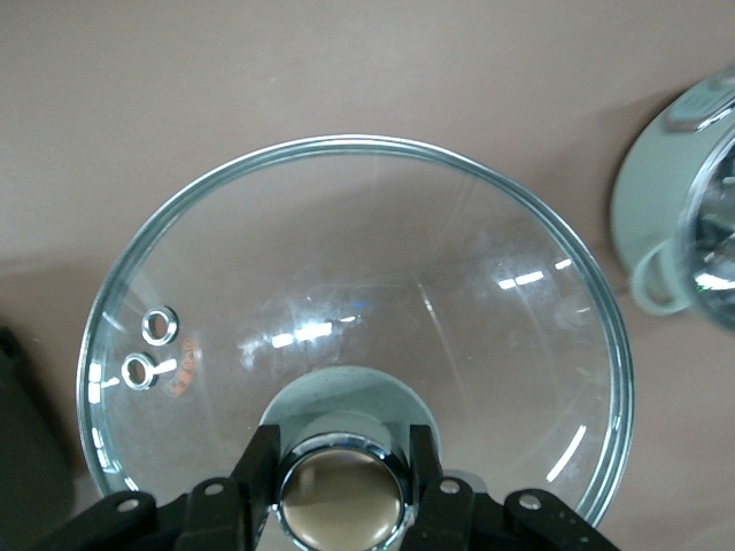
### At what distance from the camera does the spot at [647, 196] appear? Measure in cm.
about 41 cm

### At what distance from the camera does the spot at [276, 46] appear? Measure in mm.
about 445 mm

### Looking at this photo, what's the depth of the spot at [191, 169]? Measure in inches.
about 19 in

